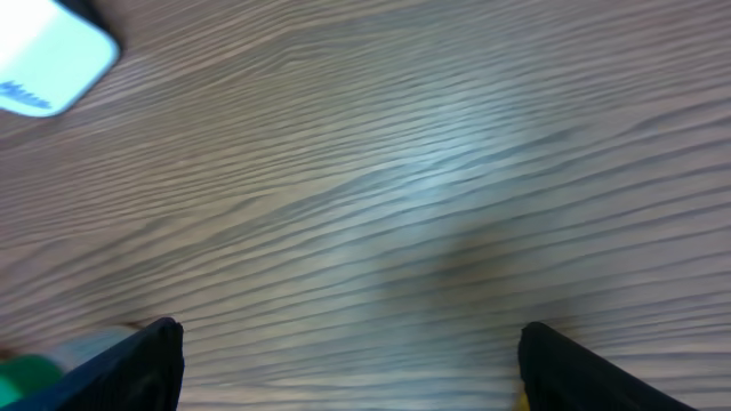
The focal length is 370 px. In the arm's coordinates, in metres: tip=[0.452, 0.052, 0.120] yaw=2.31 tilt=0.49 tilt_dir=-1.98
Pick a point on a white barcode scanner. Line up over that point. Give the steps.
White barcode scanner: at (59, 47)
Where the gripper would land: (408, 266)
Error right in the picture ~ -0.225 m
Error up in the picture ~ 0.140 m
Picture right, in the arm's axes = (cos(yaw), sin(yaw)) = (cos(2.31), sin(2.31)) = (-0.674, 0.739)
Picture up, in the arm's axes = (-sin(yaw), cos(yaw)) = (-0.739, -0.674)
Move = error right * picture right + error up * picture up = -0.225 * (-0.674, 0.739) + 0.140 * (-0.739, -0.674) = (0.048, -0.261) m
New position = tip + move = (0.452, 0.052) + (0.048, -0.261) = (0.500, -0.209) m
Distance to move = sqrt(0.048**2 + (-0.261)**2) = 0.265 m
Lined up to begin with (within 0.02 m)? 0.265 >= 0.02, so no
